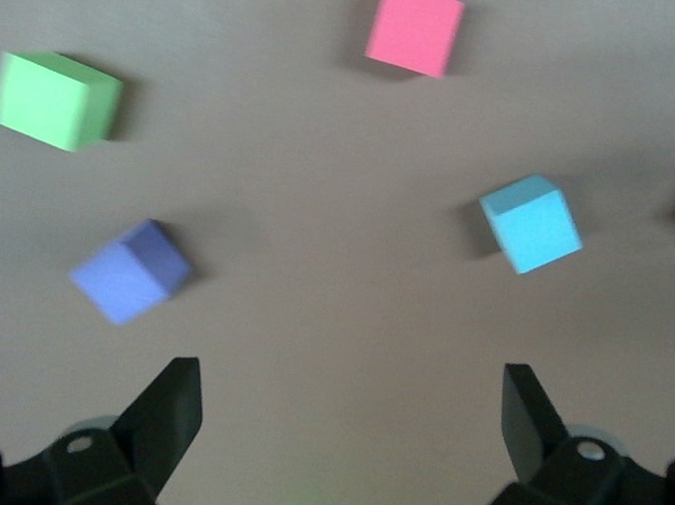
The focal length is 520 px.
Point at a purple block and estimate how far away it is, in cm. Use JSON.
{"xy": [130, 272], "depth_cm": 44.5}
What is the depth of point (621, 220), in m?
0.51
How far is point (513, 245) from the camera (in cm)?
45.2
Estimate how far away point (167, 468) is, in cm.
12.9
